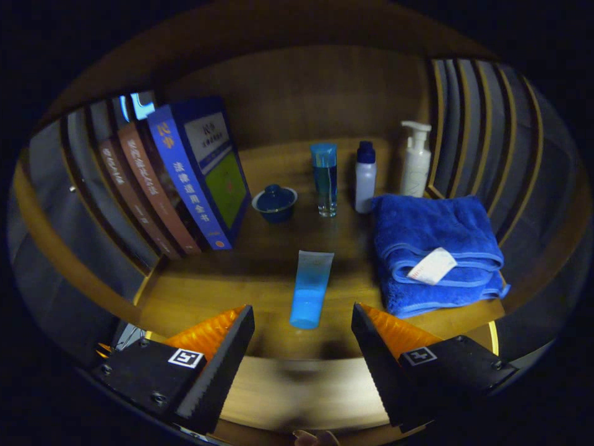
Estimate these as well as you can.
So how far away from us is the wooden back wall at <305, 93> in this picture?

It's roughly 11.5 in from the lens.

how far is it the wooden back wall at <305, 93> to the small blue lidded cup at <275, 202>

Approximately 9.4 in.

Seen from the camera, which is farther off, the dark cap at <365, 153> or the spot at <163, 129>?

I think the dark cap at <365, 153>.

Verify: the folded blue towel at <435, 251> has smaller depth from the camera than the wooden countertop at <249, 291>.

Yes.

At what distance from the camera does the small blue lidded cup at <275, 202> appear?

I'd say 13.7 in.

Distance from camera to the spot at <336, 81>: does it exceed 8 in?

Yes.

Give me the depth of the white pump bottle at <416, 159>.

Looks like 10.2 in.

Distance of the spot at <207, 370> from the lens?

Around 2.3 in.

